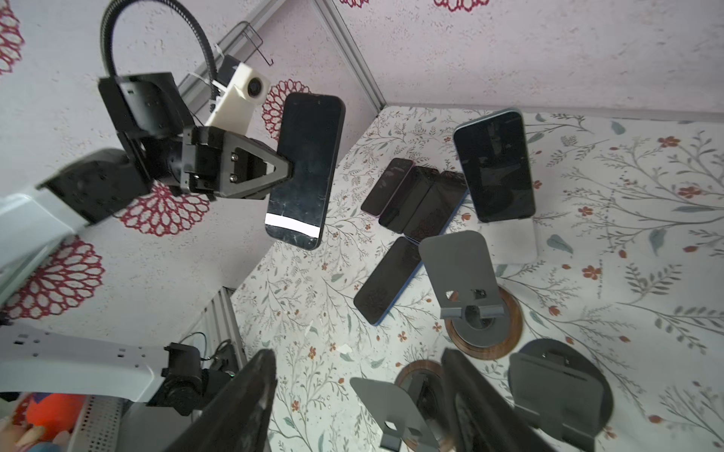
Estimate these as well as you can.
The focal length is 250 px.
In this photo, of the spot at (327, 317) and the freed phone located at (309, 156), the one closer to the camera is the freed phone located at (309, 156).
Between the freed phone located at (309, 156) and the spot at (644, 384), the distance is 0.373 m.
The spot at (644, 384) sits 0.233 m from the camera.
